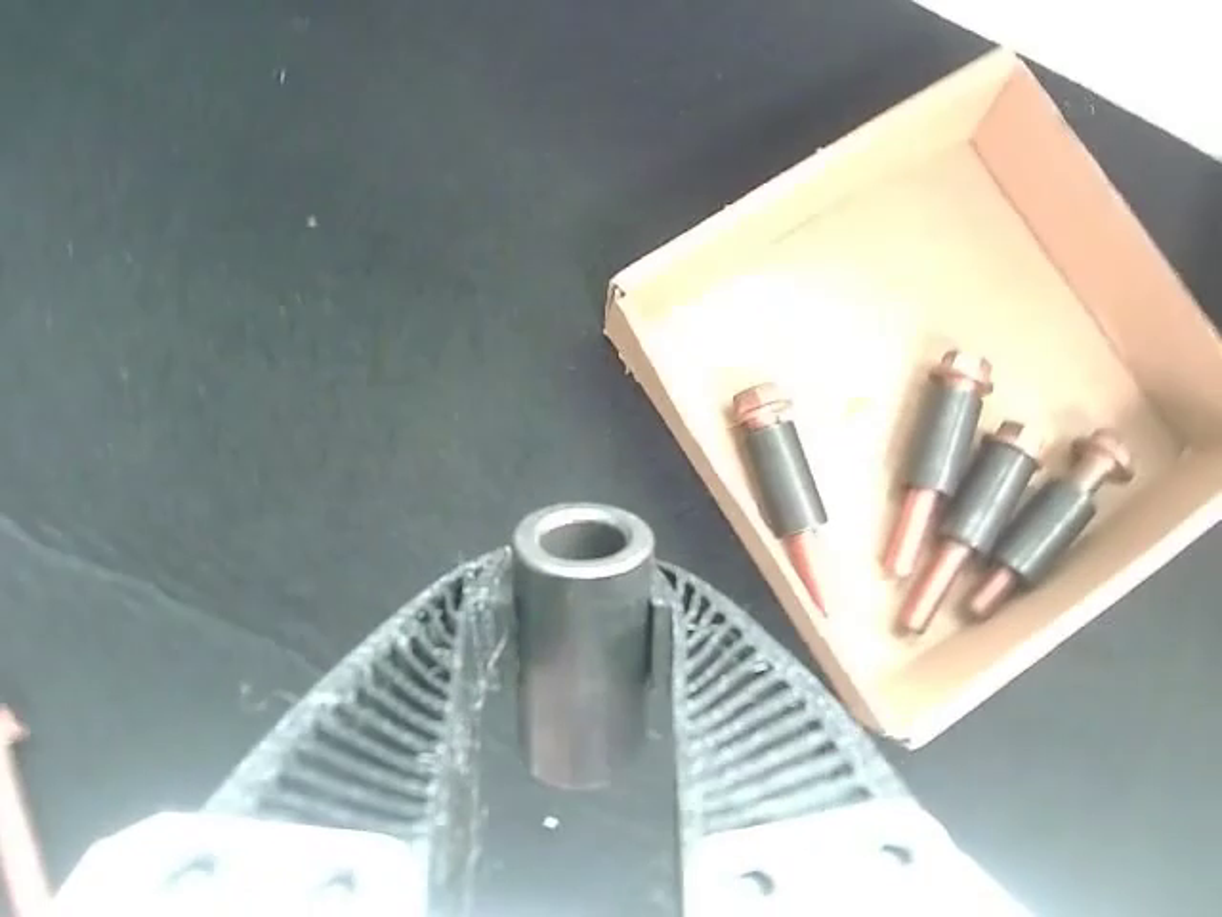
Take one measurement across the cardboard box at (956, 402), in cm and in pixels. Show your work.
Actual size ≈ 16.0 cm
Endpoints: (801, 163), (1095, 617)
Apparent size = √((1095 − 801)² + (617 − 163)²) = 541 px
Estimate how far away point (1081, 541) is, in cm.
28.8
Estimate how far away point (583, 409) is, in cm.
29.7
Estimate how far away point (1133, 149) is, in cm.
32.8
